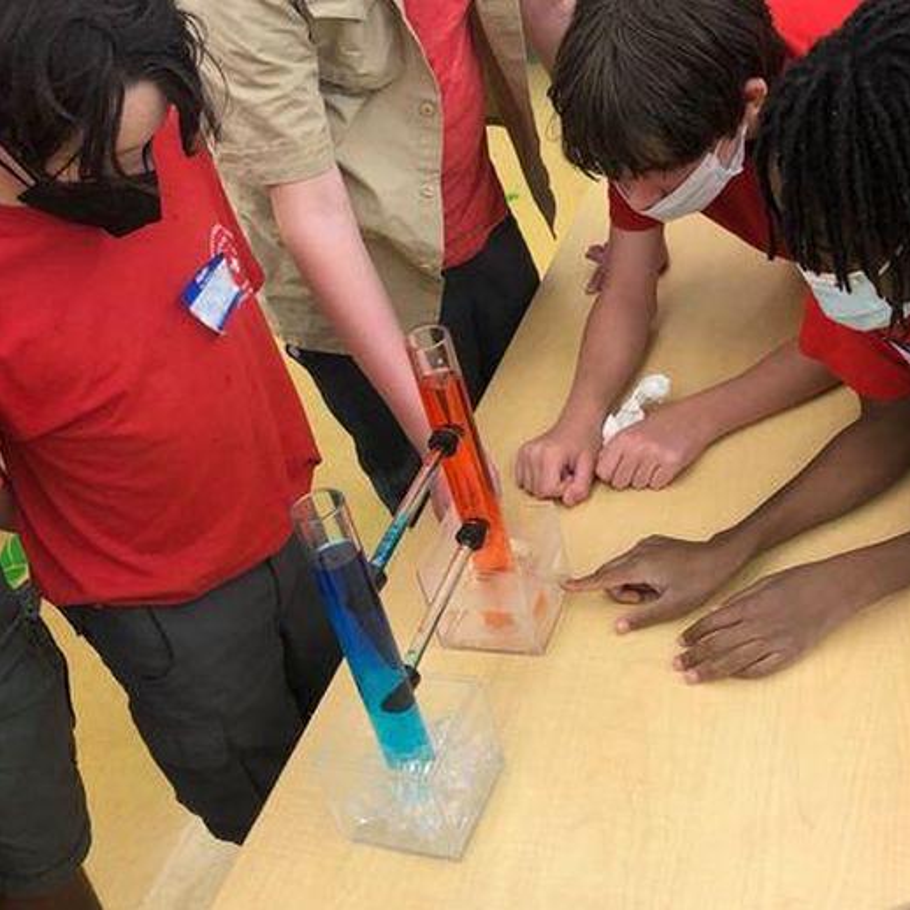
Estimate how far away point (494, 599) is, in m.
1.086
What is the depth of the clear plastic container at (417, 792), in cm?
95.8
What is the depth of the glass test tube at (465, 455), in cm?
100.5
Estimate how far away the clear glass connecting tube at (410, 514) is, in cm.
92.7
